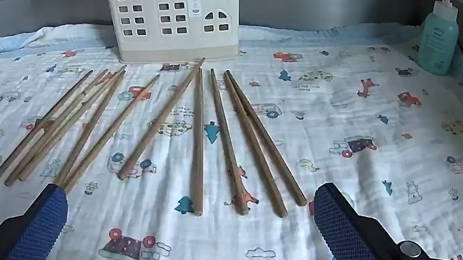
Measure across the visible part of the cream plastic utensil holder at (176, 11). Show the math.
Actual span ~ 18.7 cm
Edges: (112, 17), (238, 7)
Apparent span = sqrt((238 - 112)**2 + (17 - 7)**2) = 126 px
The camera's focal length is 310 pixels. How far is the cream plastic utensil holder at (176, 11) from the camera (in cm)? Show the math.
Distance from the camera = focal length * actual span / apparent span = 310 * 18.7 / 126 = 46.0 cm
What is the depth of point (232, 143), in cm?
30.9
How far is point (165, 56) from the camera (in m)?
0.463
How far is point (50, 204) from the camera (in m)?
0.092
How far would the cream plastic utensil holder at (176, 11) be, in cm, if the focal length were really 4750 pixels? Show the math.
Distance from the camera = focal length * actual span / apparent span = 4750 * 18.7 / 126 = 705.0 cm
